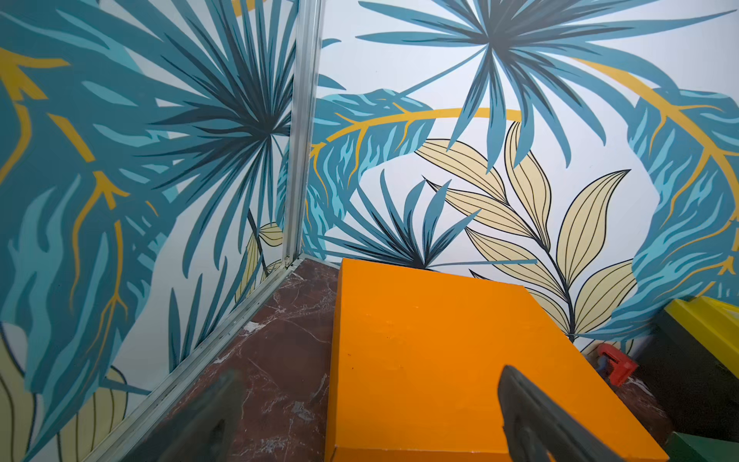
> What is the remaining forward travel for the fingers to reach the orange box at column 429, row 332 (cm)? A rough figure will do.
approximately 18 centimeters
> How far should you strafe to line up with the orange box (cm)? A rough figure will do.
8 centimeters to the right
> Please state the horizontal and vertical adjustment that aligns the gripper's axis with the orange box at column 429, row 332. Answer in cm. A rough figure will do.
8 centimeters to the right, 17 centimeters down
